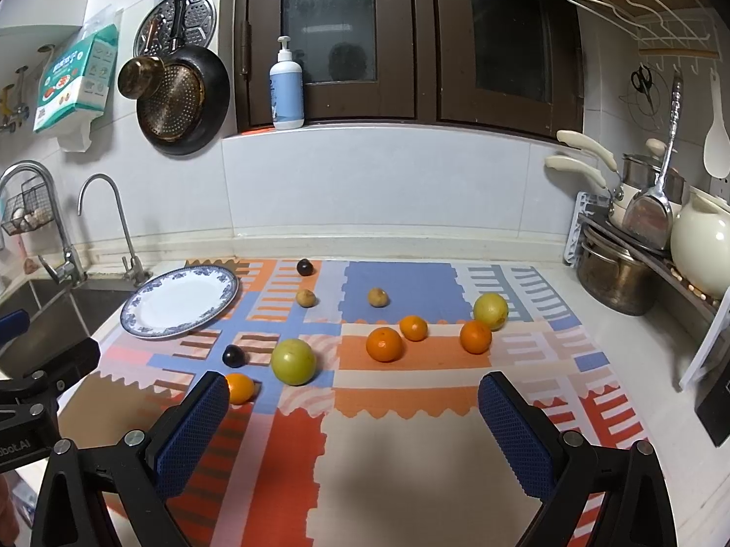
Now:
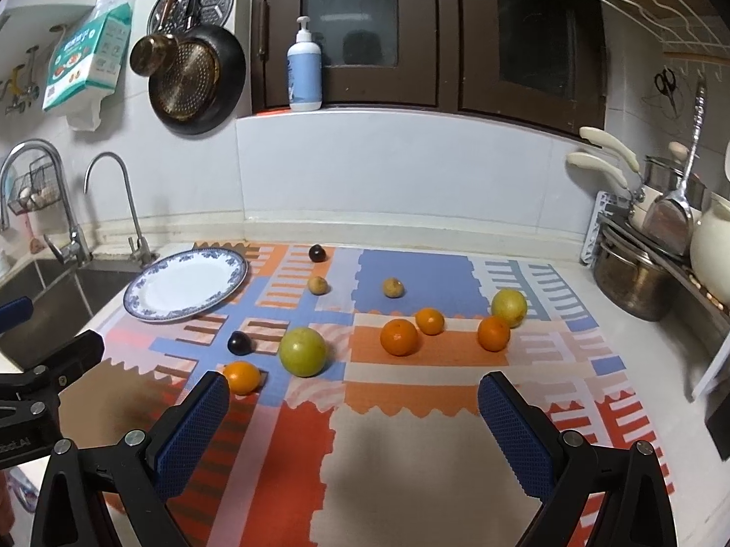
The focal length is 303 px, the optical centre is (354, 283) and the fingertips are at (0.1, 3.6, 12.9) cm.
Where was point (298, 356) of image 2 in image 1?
[288, 366]
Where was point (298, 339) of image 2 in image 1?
[288, 350]
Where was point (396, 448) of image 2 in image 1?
[384, 448]
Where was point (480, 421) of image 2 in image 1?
[465, 420]
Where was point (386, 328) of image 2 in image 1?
[371, 336]
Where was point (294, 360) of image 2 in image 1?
[285, 369]
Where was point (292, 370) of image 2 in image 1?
[284, 380]
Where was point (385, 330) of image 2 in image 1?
[370, 338]
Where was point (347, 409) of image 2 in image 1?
[337, 414]
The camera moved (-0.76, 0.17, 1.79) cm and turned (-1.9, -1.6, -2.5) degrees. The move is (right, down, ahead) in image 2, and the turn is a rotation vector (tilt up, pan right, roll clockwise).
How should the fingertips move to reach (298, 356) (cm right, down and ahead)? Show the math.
Match in image 1: (288, 366)
Lens distortion: small
Without the rotation = (288, 366) rotated by (1.9, 1.6, 2.5) degrees = (294, 352)
Disparity in x = 294 - 298 = -4 px, too small to triangulate
Depth by eye ≈ 27.5 cm
Right of the camera ≈ -5.2 cm
Down from the camera ≈ 6.9 cm
Offset = (right, down, depth) - fingertips = (-5.2, 6.9, 27.5) - (0.1, 3.6, 12.9) = (-5.3, 3.3, 14.6) cm
Is that point where the fingertips would close? no
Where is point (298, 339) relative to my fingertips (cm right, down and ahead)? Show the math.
Match in image 1: (288, 350)
Lens distortion: small
Without the rotation = (288, 350) rotated by (1.9, 1.6, 2.5) degrees = (295, 336)
Disparity in x = 295 - 298 = -3 px, too small to triangulate
Depth by eye ≈ 28.1 cm
Right of the camera ≈ -5.3 cm
Down from the camera ≈ 5.4 cm
Offset = (right, down, depth) - fingertips = (-5.3, 5.4, 28.1) - (0.1, 3.6, 12.9) = (-5.4, 1.8, 15.2) cm
Is that point where the fingertips would close? no
